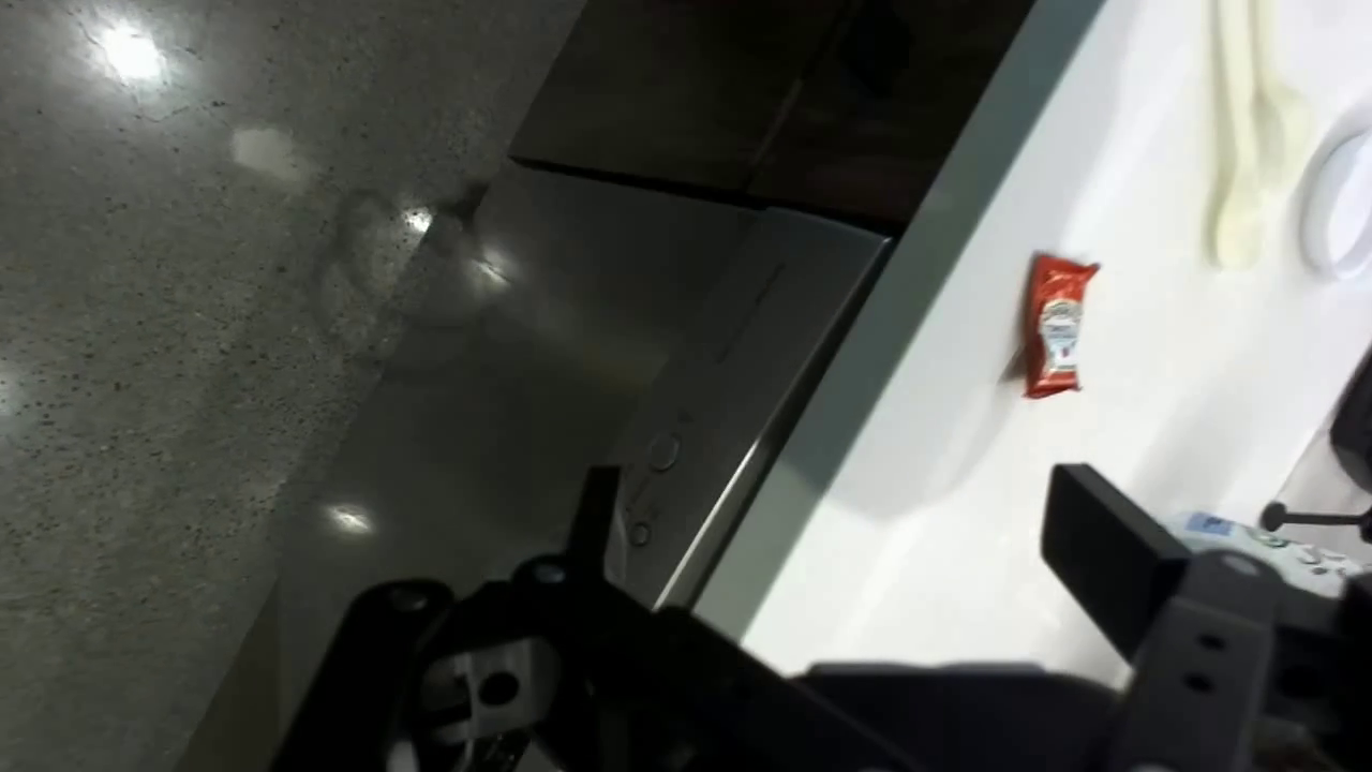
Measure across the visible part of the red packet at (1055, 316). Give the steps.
Physical size ≈ 6.3 cm
Opposite edges: (1042, 397), (1065, 258)
Size in the image = √((1065 - 1042)² + (397 - 258)²) = 141 px
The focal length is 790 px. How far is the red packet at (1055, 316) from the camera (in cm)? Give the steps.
Depth = focal length · physical size / size in the image = 790 · 6.3 / 141 = 35.3 cm
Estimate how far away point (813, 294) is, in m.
0.384
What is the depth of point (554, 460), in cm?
53.1
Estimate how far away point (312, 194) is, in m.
0.973
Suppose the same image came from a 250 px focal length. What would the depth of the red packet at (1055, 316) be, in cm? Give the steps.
Depth = focal length · physical size / size in the image = 250 · 6.3 / 141 = 11.2 cm
